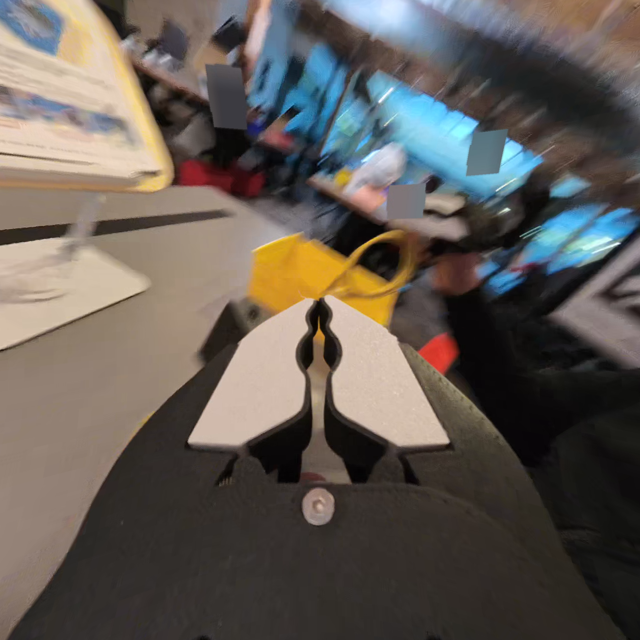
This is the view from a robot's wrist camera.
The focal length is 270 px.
closer to camera (the switch at (225,329) vs the yellow bin at (287,273)) = the switch
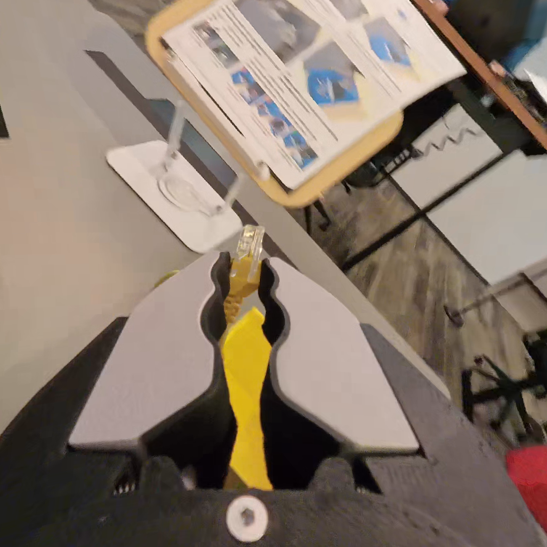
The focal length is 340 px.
closer to camera (the document stand at (278,70) vs the point at (138,83)) = the document stand at (278,70)
